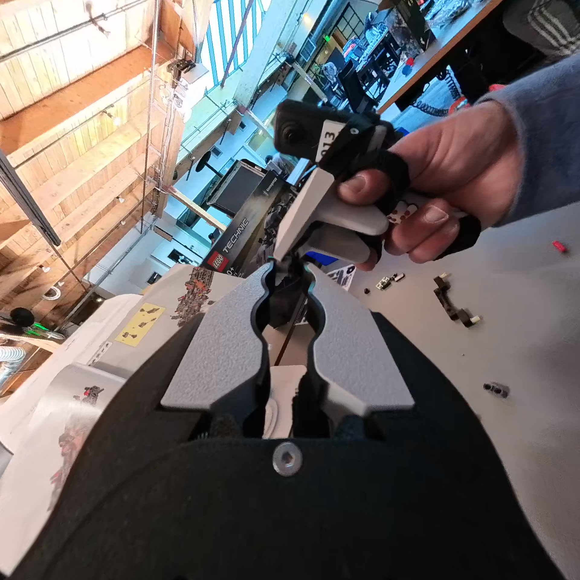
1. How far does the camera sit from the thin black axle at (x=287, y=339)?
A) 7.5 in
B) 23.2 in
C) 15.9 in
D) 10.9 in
B
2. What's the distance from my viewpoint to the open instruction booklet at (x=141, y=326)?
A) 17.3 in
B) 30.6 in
A
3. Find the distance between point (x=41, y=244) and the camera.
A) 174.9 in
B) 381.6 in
A
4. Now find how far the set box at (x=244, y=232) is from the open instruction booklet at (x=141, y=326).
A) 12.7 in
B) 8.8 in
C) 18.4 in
A
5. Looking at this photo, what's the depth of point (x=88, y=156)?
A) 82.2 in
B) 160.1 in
B
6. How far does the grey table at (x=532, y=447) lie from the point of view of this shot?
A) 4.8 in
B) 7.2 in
B
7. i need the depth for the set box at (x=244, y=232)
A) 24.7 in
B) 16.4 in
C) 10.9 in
A
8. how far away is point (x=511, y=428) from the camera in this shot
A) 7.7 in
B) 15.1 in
A
